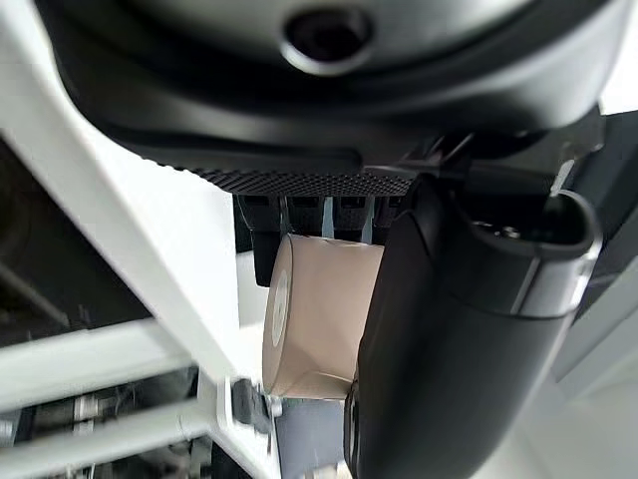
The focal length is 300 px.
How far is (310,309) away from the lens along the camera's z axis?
0.128m

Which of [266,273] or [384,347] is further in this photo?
[266,273]

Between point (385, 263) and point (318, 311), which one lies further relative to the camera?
point (318, 311)

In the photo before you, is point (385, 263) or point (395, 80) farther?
point (385, 263)

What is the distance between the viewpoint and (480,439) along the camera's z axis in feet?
0.230

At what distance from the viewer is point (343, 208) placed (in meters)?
0.140

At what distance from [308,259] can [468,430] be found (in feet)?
0.284

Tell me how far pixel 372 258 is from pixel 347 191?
5.1 cm

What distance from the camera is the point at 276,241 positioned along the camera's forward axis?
0.148 meters

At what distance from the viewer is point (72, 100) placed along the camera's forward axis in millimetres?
53

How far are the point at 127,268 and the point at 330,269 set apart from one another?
184mm

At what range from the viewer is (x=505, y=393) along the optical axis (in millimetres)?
63

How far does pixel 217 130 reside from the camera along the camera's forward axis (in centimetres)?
5.4

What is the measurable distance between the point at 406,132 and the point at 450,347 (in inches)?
1.66

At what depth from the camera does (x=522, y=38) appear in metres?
0.041

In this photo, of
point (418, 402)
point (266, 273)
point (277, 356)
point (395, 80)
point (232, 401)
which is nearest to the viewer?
point (395, 80)

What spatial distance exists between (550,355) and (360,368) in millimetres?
47

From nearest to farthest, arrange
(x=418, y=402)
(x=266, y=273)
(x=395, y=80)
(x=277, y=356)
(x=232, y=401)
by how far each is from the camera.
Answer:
1. (x=395, y=80)
2. (x=418, y=402)
3. (x=277, y=356)
4. (x=266, y=273)
5. (x=232, y=401)

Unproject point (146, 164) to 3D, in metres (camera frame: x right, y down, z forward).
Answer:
(-0.151, -0.070, 0.244)

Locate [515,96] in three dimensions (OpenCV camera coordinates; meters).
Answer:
(0.028, -0.024, 0.046)

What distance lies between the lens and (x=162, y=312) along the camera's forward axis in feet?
0.913

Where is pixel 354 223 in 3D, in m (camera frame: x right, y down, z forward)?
(0.010, -0.014, 0.149)

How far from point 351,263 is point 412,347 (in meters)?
0.075
